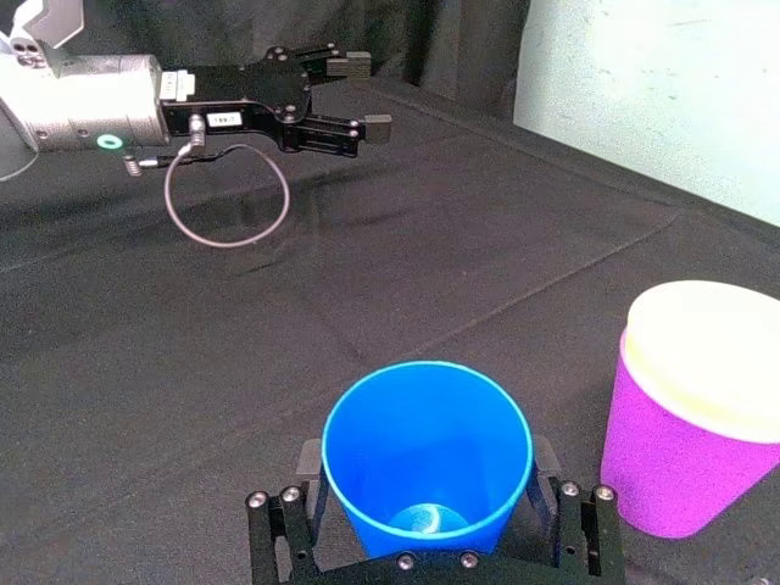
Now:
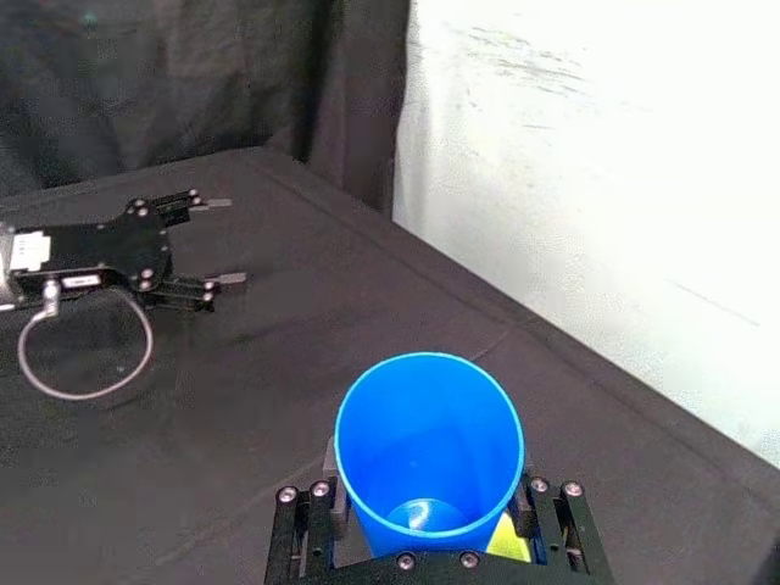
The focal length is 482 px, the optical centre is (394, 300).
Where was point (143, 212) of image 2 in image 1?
[282, 58]
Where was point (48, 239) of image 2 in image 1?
[192, 76]
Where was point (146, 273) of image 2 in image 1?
[290, 108]
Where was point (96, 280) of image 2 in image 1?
[239, 120]
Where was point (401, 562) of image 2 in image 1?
on the gripper
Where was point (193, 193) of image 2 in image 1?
[330, 46]
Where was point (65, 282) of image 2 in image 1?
[209, 119]
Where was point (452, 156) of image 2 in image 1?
[576, 79]
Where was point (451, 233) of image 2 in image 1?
hidden
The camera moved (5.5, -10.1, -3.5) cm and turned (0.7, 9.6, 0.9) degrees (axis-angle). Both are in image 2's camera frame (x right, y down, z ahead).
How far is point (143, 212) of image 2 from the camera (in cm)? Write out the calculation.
Match in image 1: (282, 58)
Lens distortion: small
Without the rotation = (282, 58) rotated by (-0.7, -9.6, -0.9) degrees = (190, 55)
Shift in y = 55 - 212 = -157 px
Pixels from centre = 55 - 300 = -245 px
Depth = (focal length · move down - pixels from centre · move ahead) / shift = (482 · (-10.1) - (-245) · (-3.5)) / (-157) = (-4868.2 - 857.5) / (-157) = -5725.7 / (-157) = 36.5 cm
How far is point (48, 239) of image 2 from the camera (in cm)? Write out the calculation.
Match in image 1: (192, 76)
Lens distortion: small
Without the rotation = (192, 76) rotated by (-0.7, -9.6, -0.9) degrees = (87, 67)
Shift in y = 67 - 239 = -172 px
Pixels from centre = 67 - 300 = -233 px
Depth = (focal length · move down - pixels from centre · move ahead) / shift = (482 · (-10.1) - (-233) · (-3.5)) / (-172) = (-4868.2 - 815.5) / (-172) = -5683.7 / (-172) = 33.0 cm
